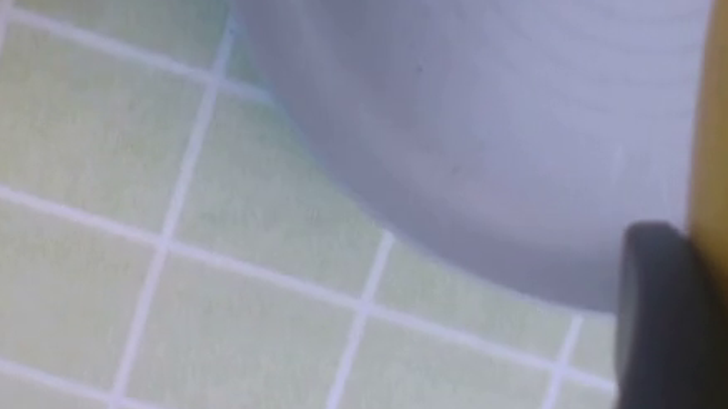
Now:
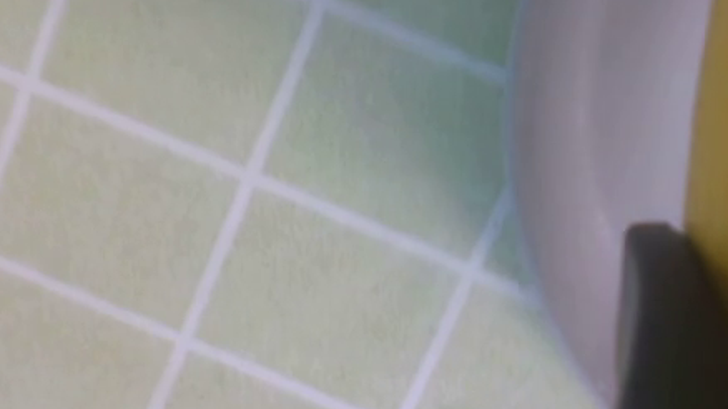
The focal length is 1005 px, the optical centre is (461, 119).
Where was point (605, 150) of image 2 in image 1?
out of view
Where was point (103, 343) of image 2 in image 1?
out of view
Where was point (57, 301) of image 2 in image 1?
out of view
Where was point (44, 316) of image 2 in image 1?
out of view
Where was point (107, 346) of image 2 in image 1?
out of view
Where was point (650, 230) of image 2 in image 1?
on the gripper
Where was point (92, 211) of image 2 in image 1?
out of view
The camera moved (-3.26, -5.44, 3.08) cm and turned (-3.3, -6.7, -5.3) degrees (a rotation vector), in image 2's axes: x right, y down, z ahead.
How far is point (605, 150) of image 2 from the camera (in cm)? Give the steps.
Same point in image 1: out of view, so can't triangulate
Depth by eye ≈ 19.1 cm
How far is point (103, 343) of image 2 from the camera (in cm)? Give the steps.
Same point in image 1: out of view, so can't triangulate
Depth by eye ≈ 21.6 cm
